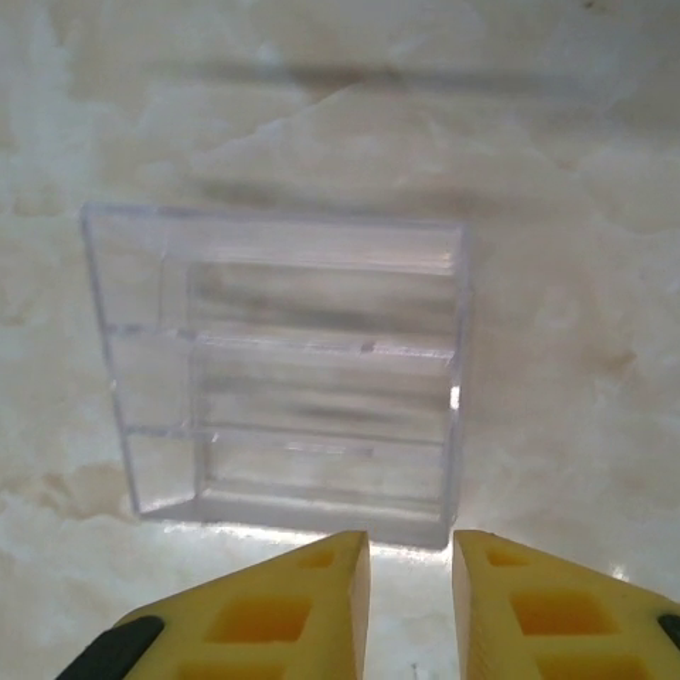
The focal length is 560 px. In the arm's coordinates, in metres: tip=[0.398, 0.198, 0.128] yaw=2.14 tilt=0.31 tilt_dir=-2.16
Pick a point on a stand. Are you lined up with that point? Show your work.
Stand: at (288, 376)
Where the gripper would land: (449, 387)
Offset right in the picture ≈ -0.062 m
Offset up in the picture ≈ 0.004 m
Picture right, in the arm's axes = (cos(yaw), sin(yaw)) = (cos(2.14), sin(2.14)) = (-0.539, 0.842)
Picture up, in the arm's axes = (-sin(yaw), cos(yaw)) = (-0.842, -0.539)
Move = offset right × picture right + offset up × picture up = -0.062 × (-0.539, 0.842) + 0.004 × (-0.842, -0.539) = (0.030, -0.054) m
New position = tip + move = (0.398, 0.198) + (0.030, -0.054) = (0.428, 0.144) m
Distance to move = √(0.030² + (-0.054)²) = 0.062 m
Lined up (within 0.02 m)? 0.062 ≥ 0.02, so no
